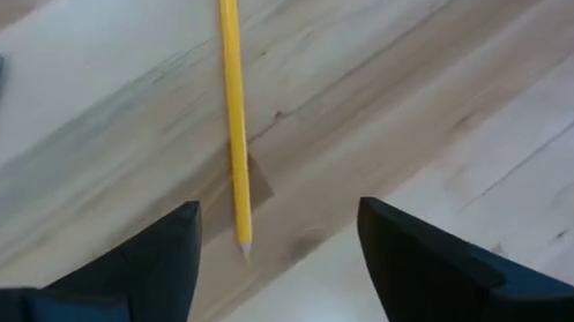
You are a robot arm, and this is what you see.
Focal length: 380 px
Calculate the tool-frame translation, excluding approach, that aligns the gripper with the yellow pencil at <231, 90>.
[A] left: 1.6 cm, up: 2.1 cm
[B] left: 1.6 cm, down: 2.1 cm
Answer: A
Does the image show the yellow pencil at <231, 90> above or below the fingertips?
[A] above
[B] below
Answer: A
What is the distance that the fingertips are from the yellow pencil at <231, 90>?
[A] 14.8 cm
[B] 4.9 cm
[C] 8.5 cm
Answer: C
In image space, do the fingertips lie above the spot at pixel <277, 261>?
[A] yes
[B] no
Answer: A
